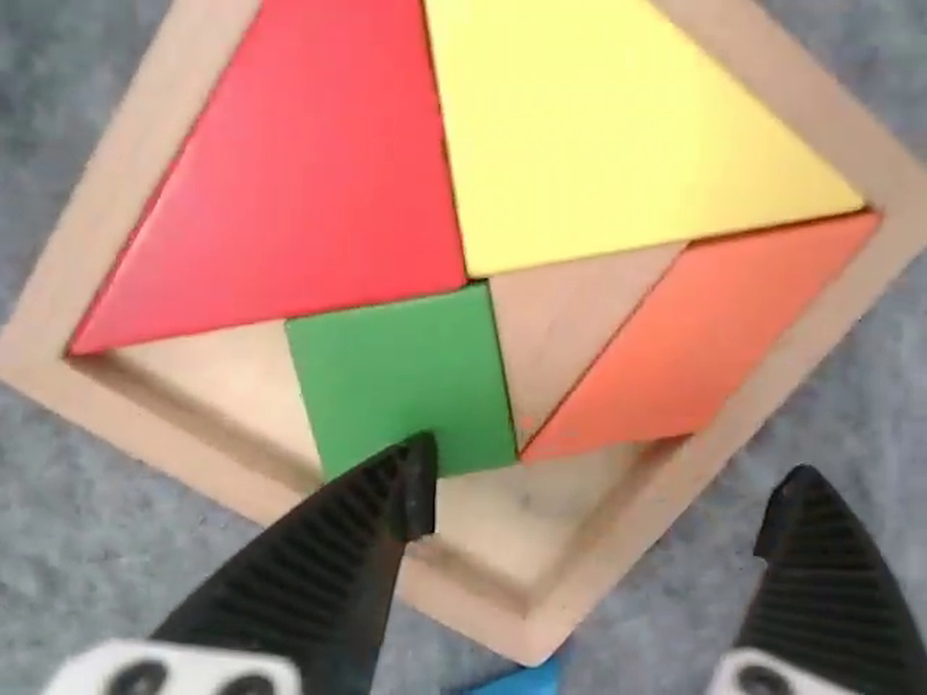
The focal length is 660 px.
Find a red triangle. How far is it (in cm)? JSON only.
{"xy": [304, 203], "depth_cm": 11.2}
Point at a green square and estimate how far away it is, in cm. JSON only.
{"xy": [400, 377], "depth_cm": 12.4}
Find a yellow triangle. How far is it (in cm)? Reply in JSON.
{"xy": [609, 131], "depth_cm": 10.9}
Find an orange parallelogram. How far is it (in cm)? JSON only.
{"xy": [695, 335], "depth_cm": 12.2}
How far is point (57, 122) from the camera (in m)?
0.119
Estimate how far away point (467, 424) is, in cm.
12.8
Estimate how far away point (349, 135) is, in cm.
10.9
